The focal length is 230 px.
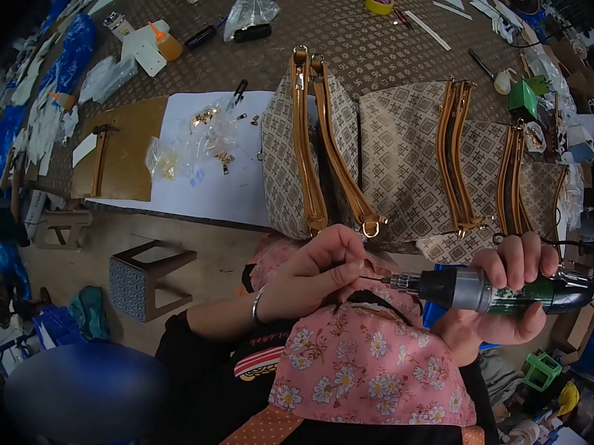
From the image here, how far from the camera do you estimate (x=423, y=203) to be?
353 millimetres

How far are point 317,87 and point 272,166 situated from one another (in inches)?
7.10

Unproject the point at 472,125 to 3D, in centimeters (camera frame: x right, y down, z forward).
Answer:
(37.8, -21.6, 35.4)

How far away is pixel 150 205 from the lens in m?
0.53

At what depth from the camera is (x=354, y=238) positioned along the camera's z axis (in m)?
0.21

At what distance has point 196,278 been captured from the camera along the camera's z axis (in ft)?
4.19

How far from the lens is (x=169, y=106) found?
518 mm

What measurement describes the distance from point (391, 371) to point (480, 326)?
0.09 m

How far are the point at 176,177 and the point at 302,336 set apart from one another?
1.669 feet

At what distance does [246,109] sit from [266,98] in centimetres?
5.7

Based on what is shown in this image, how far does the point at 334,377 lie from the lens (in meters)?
0.15

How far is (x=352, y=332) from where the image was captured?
176 mm

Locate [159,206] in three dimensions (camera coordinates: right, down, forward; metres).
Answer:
(-0.368, -0.044, 0.530)

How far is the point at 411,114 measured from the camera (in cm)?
38.2

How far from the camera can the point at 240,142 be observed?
1.683ft

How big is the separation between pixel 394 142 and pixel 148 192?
0.62 m

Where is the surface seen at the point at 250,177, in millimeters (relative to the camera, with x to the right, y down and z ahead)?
(-108, -104, 517)
